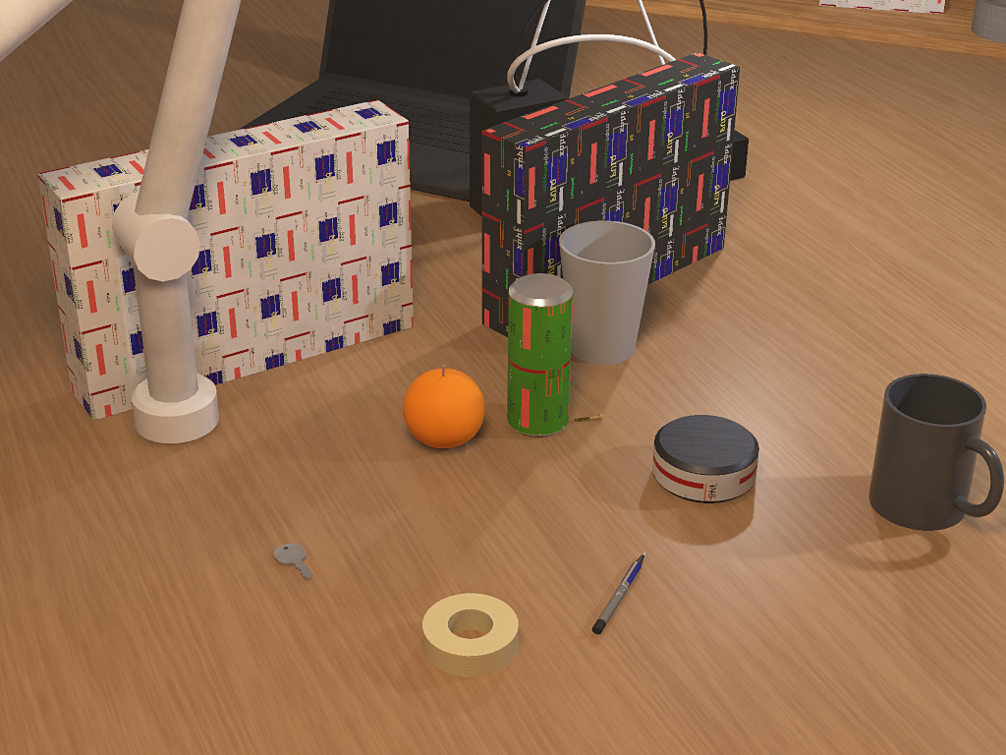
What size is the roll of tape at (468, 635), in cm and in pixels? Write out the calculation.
True span ≈ 6.7 cm
Endpoints: (422, 635), (518, 635)
Span in pixels = 518 - 422 = 96 px
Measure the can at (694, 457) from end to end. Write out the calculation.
True span ≈ 8.2 cm
Endpoints: (653, 453), (756, 464)
Span in pixels = √((756 - 653)² + (464 - 453)²) = 104 px
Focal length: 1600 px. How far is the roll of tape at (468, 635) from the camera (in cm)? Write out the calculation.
Distance = focal length × true span / span in pixels = 1600 × 6.7 / 96 = 111.7 cm
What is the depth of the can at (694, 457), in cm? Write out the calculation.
Distance = focal length × true span / span in pixels = 1600 × 8.2 / 104 = 126.2 cm
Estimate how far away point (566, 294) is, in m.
1.31
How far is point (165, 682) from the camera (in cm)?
110.5
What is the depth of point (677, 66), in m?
1.57
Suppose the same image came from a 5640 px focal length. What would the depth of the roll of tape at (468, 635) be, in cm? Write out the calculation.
Distance = focal length × true span / span in pixels = 5640 × 6.7 / 96 = 393.6 cm
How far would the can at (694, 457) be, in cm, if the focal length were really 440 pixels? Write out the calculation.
Distance = focal length × true span / span in pixels = 440 × 8.2 / 104 = 34.7 cm
